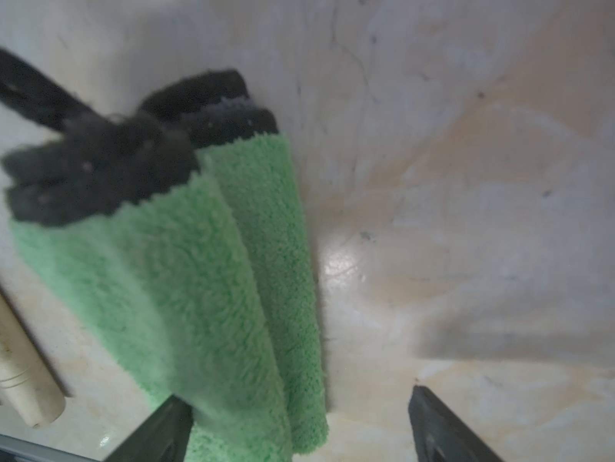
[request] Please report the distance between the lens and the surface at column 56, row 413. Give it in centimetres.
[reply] ~19.2 centimetres
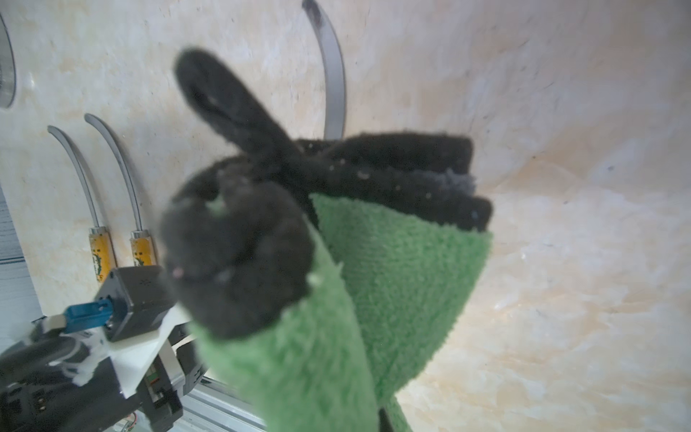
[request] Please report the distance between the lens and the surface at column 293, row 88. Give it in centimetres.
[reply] ~19.7 centimetres
